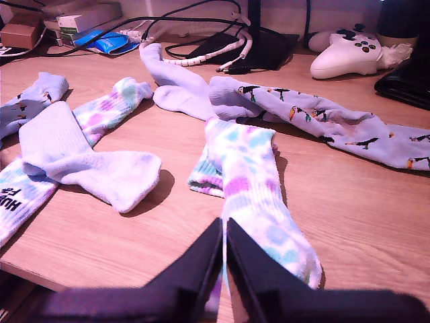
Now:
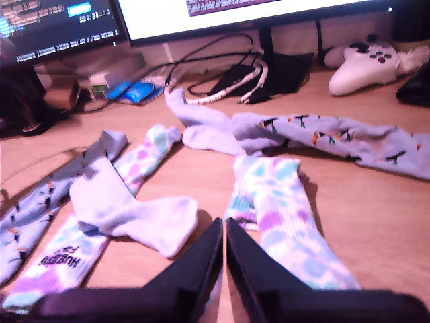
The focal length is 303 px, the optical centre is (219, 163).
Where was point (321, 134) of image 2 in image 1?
[299, 110]
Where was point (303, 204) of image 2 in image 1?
[272, 175]
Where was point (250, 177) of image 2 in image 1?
[221, 141]
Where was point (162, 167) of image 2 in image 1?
[127, 122]
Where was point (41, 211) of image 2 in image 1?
out of view
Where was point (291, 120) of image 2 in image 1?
[271, 92]
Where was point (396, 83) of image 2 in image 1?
[375, 76]
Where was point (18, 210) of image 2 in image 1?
out of view
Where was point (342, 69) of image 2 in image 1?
[327, 53]
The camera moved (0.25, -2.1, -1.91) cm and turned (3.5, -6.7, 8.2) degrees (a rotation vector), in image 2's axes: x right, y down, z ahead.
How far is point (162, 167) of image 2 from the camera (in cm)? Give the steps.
Match in image 1: (127, 122)
Lens distortion: small
Without the rotation = (127, 122) rotated by (-3.5, 6.7, -8.2) degrees = (161, 152)
Disparity in y = 152 − 167 = -15 px
Pixels from centre = 152 − 163 = -11 px
Depth = (focal length × move down − pixels from centre × move ahead) / disparity = (303 × (-2.1) − (-11) × (-1.91)) / (-15) = (-636.3 − 21.01) / (-15) = -657.31 / (-15) = 43.8 cm
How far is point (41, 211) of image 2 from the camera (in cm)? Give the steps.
Match in image 1: out of view, so can't triangulate
Depth by eye ≈ 40.0 cm
